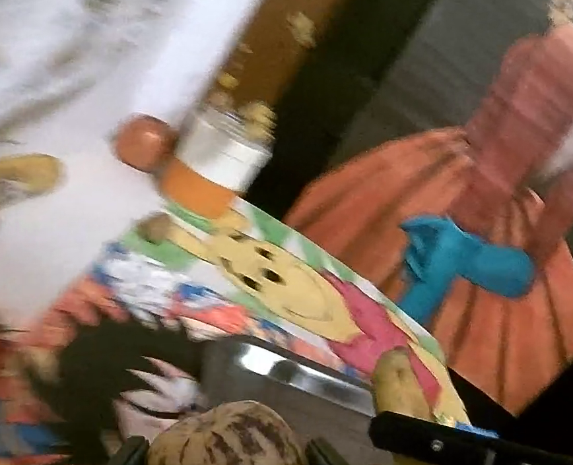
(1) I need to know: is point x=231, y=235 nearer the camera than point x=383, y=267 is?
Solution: Yes.
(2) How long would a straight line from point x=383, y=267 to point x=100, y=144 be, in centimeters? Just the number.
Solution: 50.3
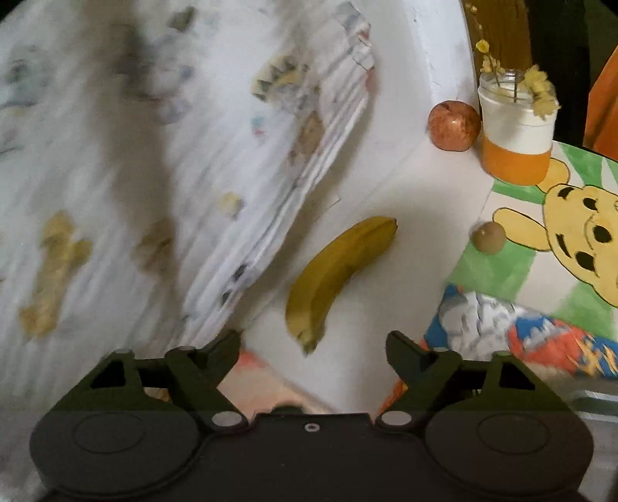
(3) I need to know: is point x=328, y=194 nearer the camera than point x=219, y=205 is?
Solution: No.
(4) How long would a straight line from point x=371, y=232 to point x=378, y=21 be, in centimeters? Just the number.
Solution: 22.5
